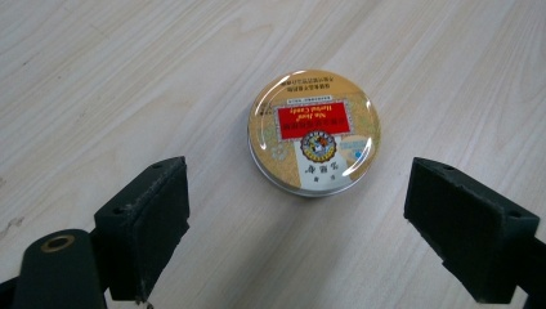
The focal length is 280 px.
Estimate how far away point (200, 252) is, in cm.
14.8
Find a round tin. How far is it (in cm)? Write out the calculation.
Position in the image: (316, 128)
Opposite edges: (249, 133), (379, 133)
Apparent span = 379 - 249 = 130 px
Actual span ≈ 6.8 cm
Distance = focal length · actual span / apparent span = 280 · 6.8 / 130 = 14.6 cm
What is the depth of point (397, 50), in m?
0.194
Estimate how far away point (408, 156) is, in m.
0.168
